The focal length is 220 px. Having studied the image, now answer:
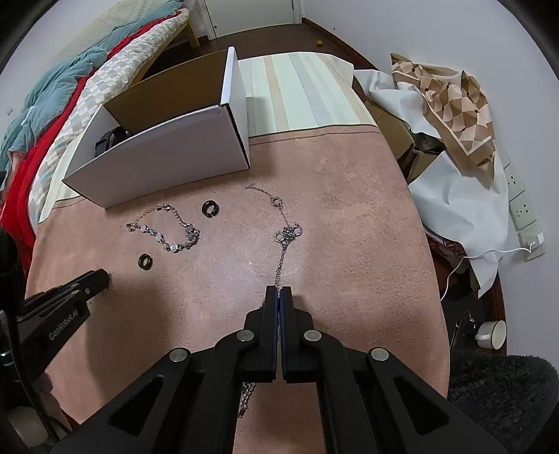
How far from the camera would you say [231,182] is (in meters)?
0.176

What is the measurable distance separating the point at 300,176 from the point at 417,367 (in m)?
0.177

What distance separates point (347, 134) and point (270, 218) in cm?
11.3

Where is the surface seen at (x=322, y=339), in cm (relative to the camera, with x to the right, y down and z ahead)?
(1.7, 3.9, 7.4)

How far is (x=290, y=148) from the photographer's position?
18.2cm

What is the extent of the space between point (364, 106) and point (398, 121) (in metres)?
0.433

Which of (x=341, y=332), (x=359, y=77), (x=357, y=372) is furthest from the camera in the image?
(x=359, y=77)

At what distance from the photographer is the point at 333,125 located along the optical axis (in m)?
0.187

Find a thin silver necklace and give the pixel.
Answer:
(285, 233)

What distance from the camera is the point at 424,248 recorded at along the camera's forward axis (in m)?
0.140

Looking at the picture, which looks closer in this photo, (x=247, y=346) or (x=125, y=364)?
(x=247, y=346)

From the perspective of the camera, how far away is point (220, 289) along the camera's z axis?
14.7 centimetres

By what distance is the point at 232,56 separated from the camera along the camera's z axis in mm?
140

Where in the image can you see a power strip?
(524, 209)

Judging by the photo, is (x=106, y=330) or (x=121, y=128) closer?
(x=106, y=330)

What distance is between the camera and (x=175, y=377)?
0.054 meters

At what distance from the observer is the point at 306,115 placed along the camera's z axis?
0.195 meters

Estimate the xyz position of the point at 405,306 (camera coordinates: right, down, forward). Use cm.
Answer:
(9.0, 4.9, 12.9)

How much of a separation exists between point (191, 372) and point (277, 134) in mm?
196

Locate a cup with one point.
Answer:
[493,334]
